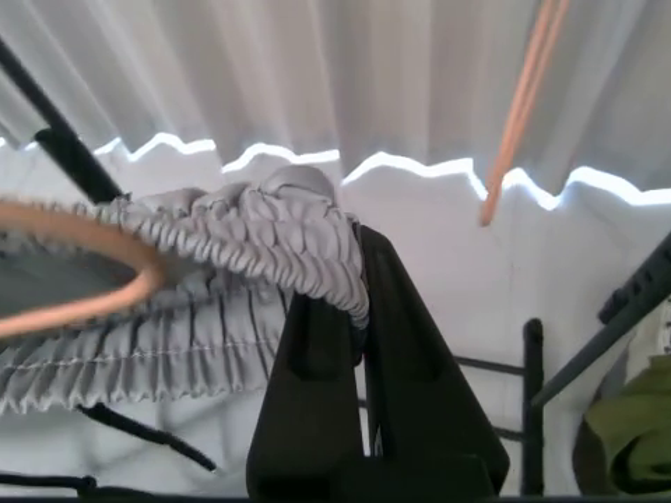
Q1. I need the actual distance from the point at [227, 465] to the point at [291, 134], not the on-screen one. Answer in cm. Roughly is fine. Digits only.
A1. 94

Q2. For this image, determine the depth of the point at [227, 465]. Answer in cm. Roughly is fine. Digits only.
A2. 101

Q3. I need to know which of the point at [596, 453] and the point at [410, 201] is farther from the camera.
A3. point at [410, 201]

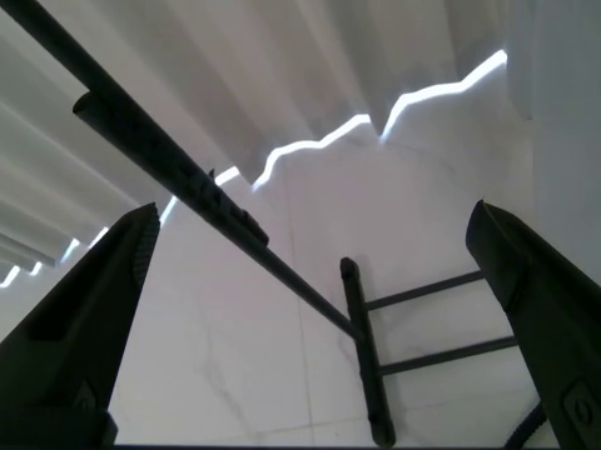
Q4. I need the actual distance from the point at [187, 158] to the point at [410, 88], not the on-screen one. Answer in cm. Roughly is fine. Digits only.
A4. 89

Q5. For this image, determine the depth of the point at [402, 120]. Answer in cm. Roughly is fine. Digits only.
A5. 115

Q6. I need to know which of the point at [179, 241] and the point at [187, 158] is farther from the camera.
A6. point at [179, 241]

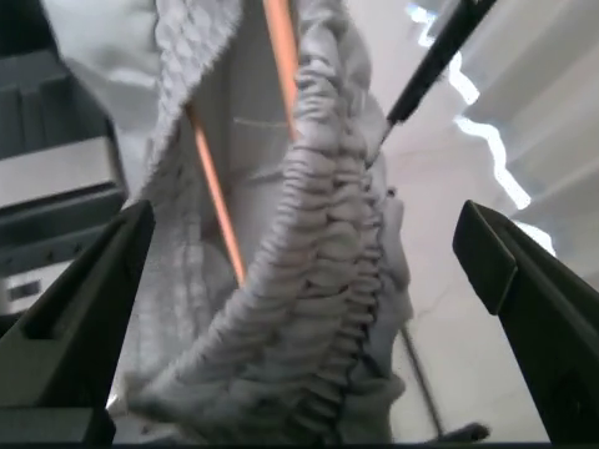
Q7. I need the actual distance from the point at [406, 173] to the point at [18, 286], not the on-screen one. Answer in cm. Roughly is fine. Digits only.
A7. 121

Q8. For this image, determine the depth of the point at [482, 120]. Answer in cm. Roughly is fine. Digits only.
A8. 146

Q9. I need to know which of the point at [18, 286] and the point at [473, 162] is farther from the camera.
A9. point at [473, 162]

